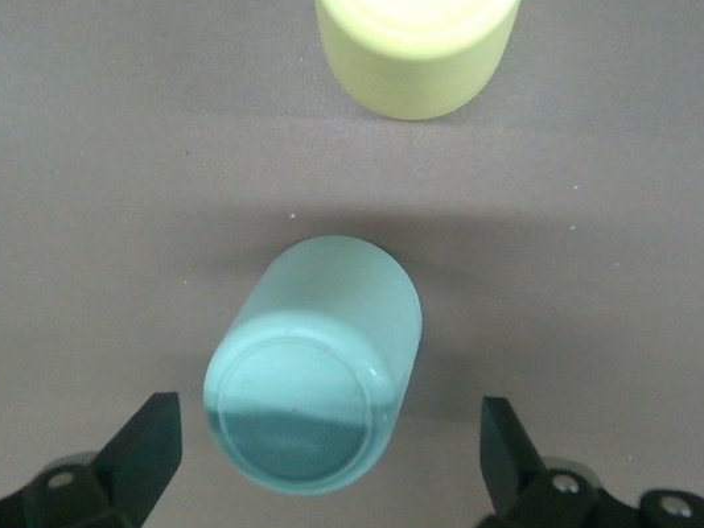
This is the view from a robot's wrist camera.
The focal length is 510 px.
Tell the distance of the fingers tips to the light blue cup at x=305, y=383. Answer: Something like 29 millimetres.
